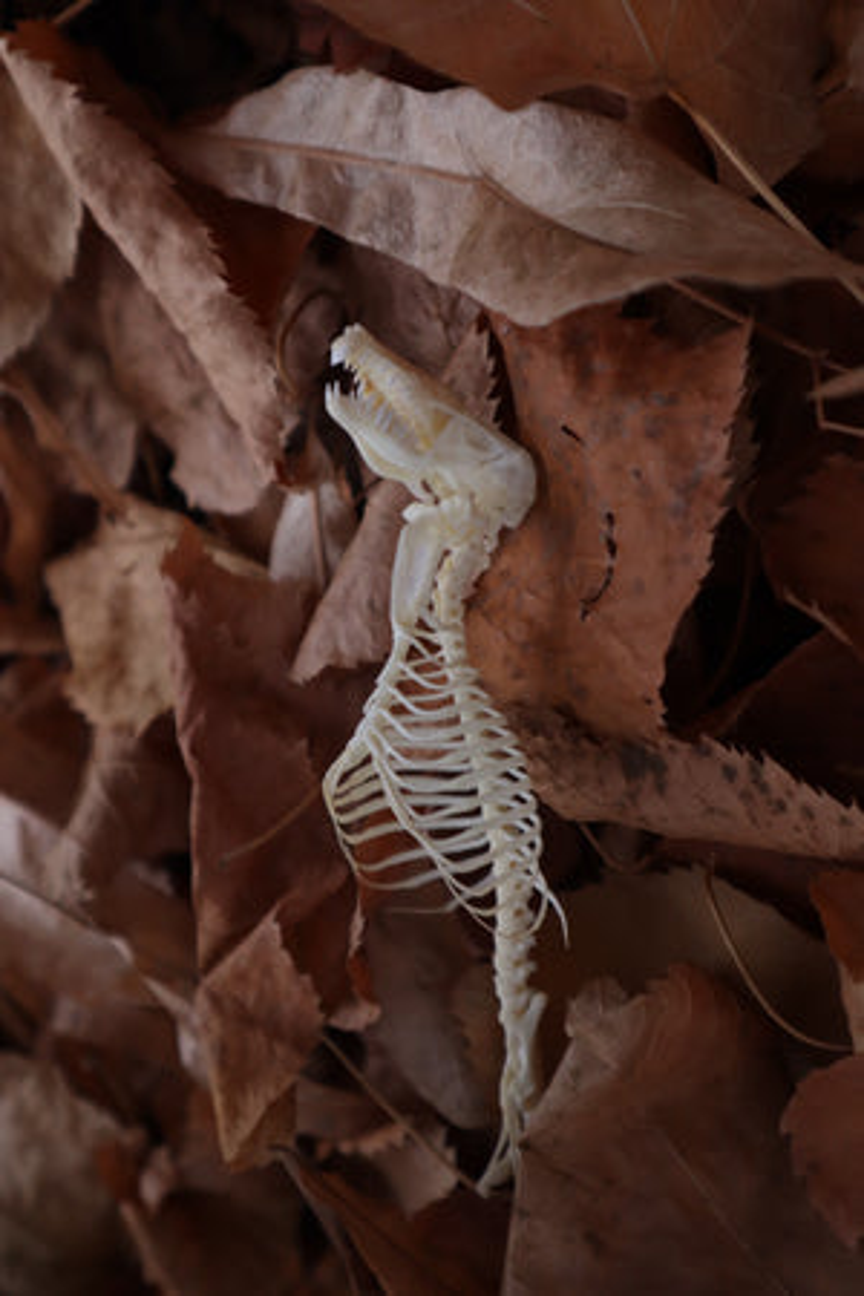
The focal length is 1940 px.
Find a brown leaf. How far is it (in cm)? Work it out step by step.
Location: (488, 191)
Endpoints: (177, 133), (845, 272)
Apparent size = √((845 - 177)² + (272 - 133)²) = 682 px
Actual size ≈ 6.2 cm
Distance = focal length × actual size / apparent size = 1940 × 6.2 / 682 = 17.6 cm
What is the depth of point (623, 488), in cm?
17.8
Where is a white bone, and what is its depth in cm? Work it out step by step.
Location: (444, 698)
Endpoints: (358, 326), (496, 1182)
Apparent size = √((496 - 358)² + (1182 - 326)²) = 867 px
Actual size ≈ 8.3 cm
Distance = focal length × actual size / apparent size = 1940 × 8.3 / 867 = 18.6 cm
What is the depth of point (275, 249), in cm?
20.9
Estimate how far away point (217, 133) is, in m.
0.211
